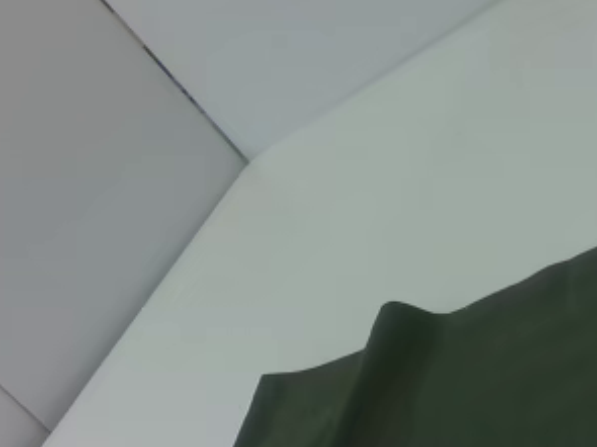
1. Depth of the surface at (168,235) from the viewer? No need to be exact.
about 49 inches
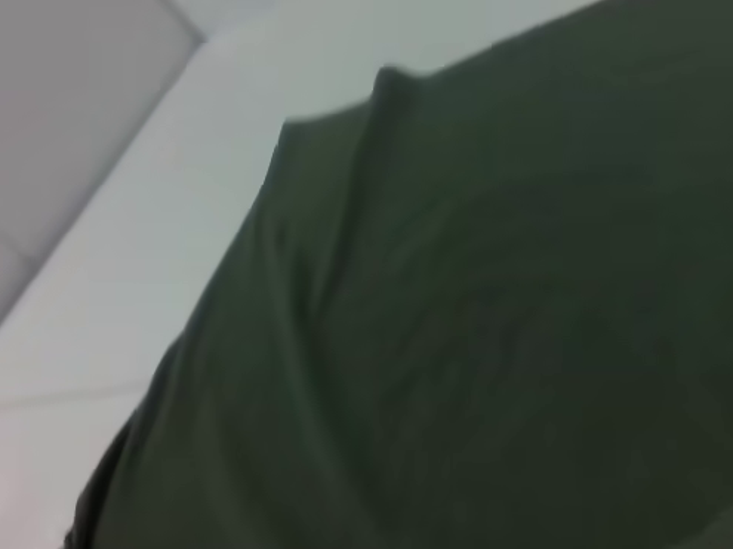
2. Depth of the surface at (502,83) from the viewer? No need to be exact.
about 24 inches
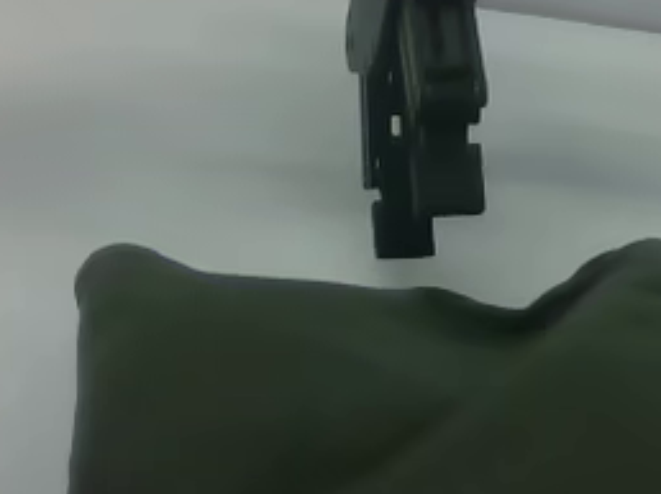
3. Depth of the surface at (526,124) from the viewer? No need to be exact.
about 27 inches
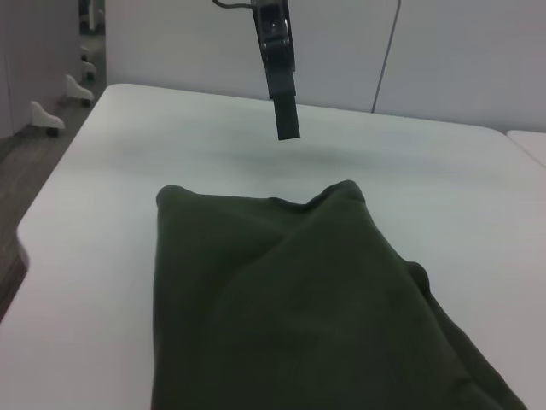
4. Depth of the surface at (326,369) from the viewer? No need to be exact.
about 13 inches
